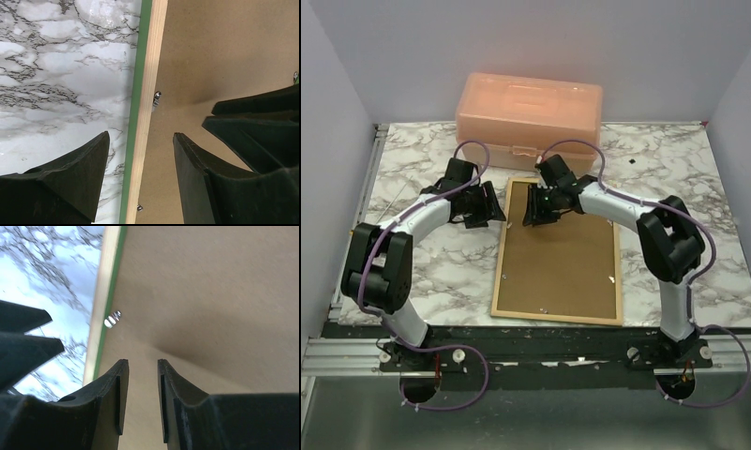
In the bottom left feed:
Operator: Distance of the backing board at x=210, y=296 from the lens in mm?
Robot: About 132 mm.
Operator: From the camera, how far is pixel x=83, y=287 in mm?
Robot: About 202 mm.
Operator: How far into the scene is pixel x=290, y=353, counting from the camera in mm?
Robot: About 122 mm.
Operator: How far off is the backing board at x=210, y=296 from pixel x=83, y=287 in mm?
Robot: About 139 mm.
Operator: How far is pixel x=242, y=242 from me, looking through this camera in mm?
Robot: About 111 mm.
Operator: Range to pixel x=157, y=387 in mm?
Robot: About 191 mm.
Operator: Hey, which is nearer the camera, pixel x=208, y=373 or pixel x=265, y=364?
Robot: Pixel x=265, y=364.
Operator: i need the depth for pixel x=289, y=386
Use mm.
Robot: About 129 mm.
